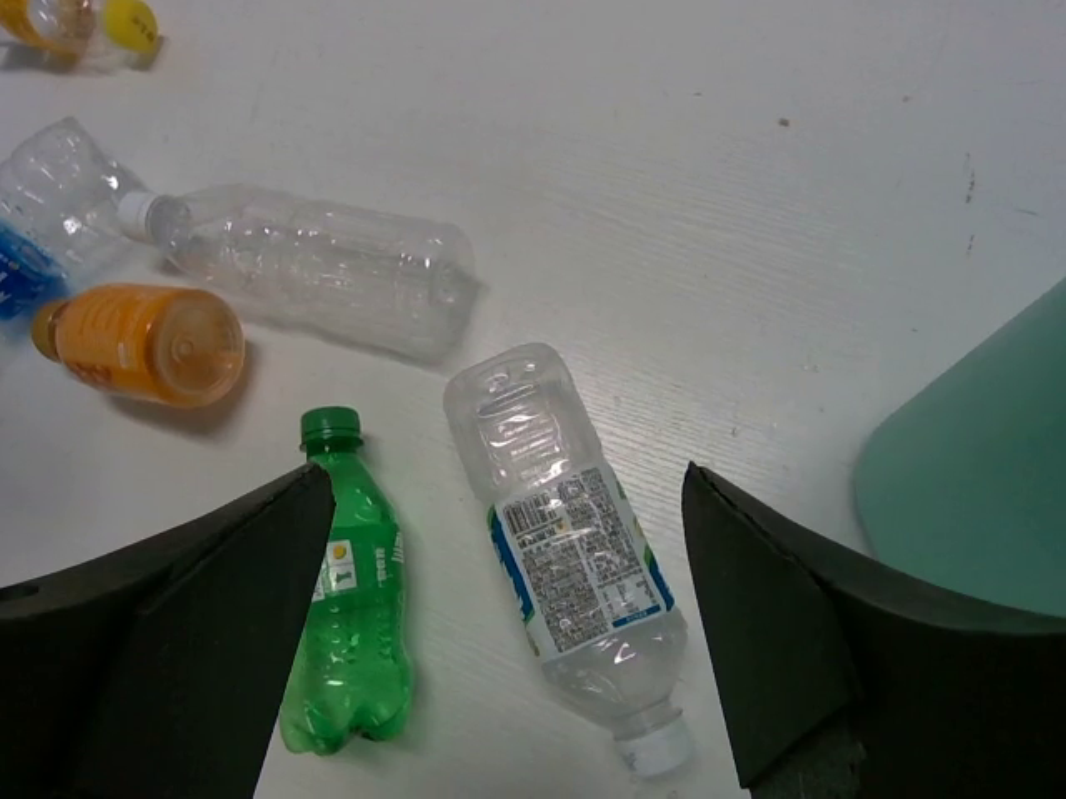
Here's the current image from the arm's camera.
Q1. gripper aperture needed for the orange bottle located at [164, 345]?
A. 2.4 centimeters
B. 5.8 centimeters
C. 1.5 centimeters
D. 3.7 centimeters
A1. B

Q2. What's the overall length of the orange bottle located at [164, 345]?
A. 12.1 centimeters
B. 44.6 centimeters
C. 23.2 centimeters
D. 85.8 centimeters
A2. A

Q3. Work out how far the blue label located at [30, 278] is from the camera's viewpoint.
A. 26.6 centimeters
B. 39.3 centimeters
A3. B

